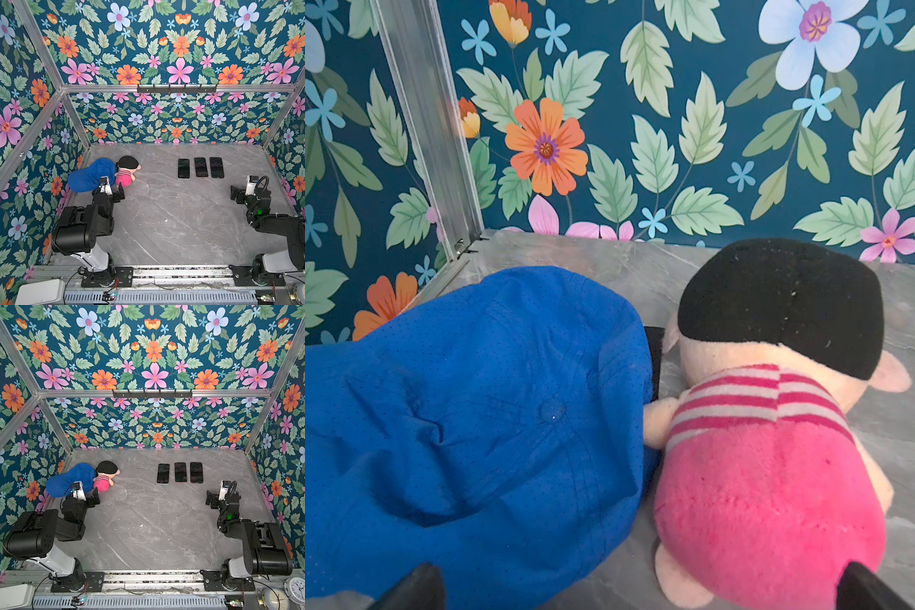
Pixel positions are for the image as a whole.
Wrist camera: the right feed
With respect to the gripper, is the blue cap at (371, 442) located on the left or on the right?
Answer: Left.
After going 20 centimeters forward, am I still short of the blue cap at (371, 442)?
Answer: No.
